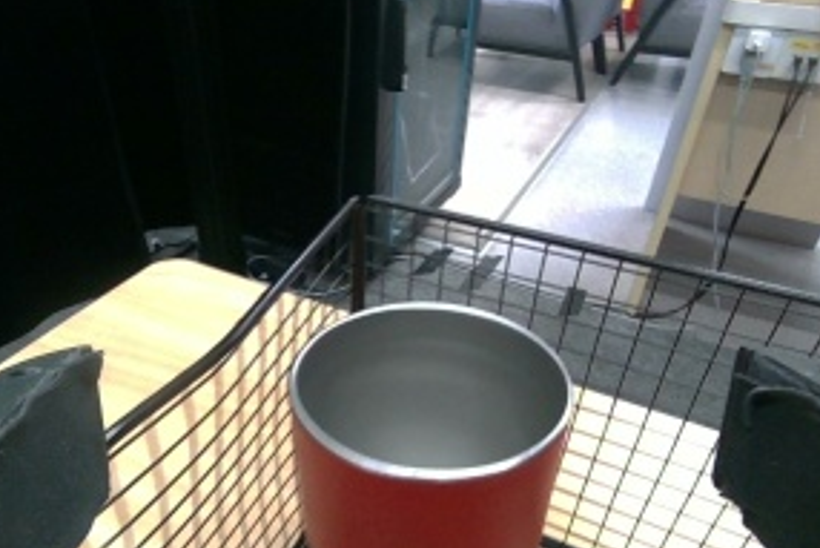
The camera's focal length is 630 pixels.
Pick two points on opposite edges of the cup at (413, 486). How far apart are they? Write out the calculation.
Real span ≈ 7.3 cm
Opposite edges: (299, 486), (551, 486)
Apparent span = 551 - 299 = 252 px
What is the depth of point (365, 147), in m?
1.324
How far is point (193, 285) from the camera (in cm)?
48.3
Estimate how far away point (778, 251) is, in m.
1.783
